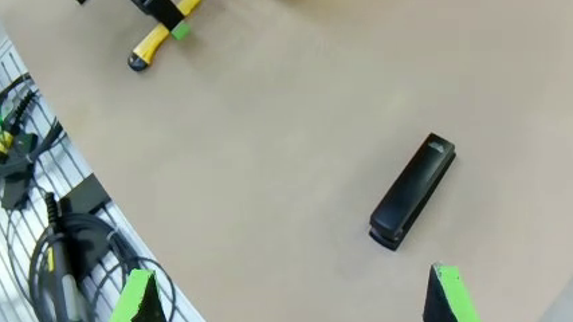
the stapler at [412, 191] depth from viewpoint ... 43.8 cm
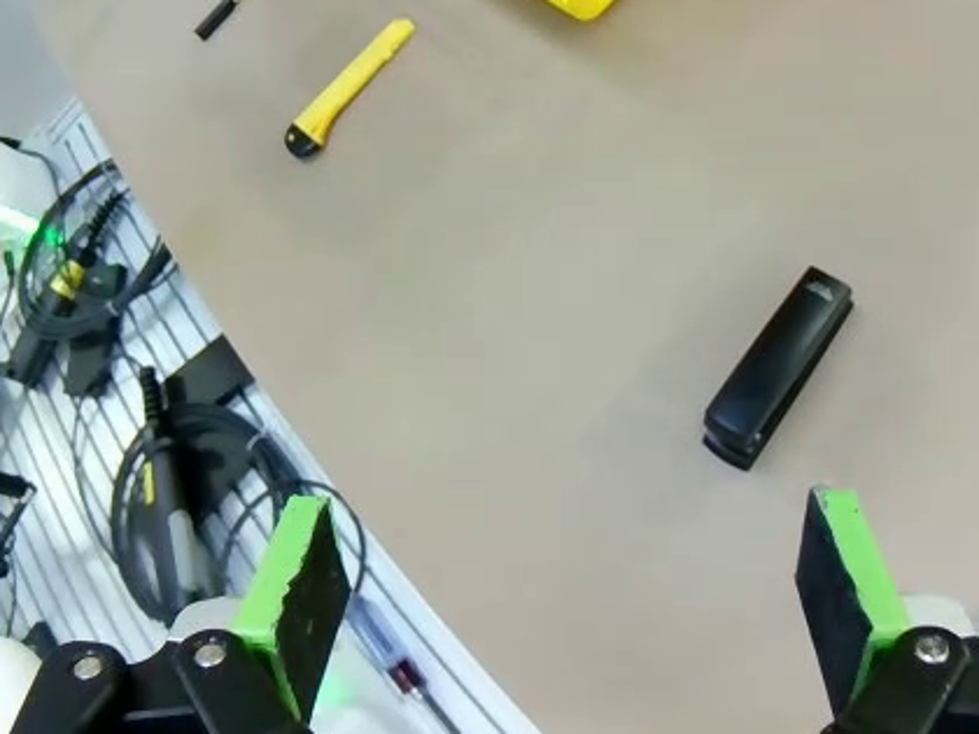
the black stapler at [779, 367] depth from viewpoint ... 43.8 cm
